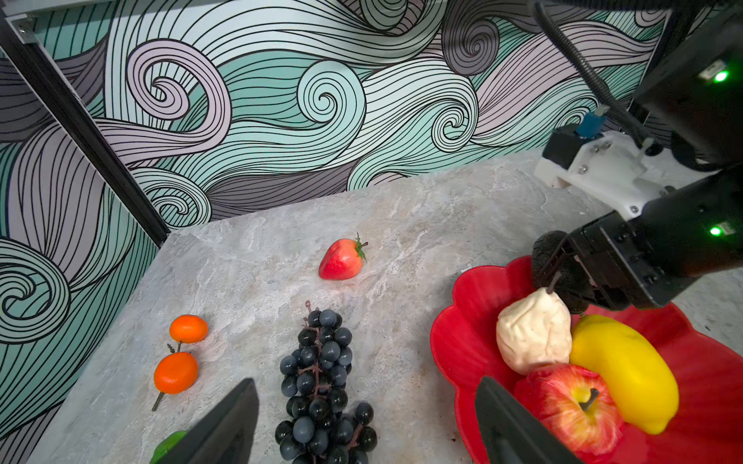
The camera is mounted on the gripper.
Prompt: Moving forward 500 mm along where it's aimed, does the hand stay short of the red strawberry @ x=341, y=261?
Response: No.

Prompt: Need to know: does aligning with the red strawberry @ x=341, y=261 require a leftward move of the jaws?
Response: Yes.

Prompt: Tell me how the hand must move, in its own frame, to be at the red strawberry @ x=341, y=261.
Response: 38 mm to the left, 116 mm down, 265 mm forward.

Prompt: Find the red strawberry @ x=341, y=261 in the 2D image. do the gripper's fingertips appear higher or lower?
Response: Lower.

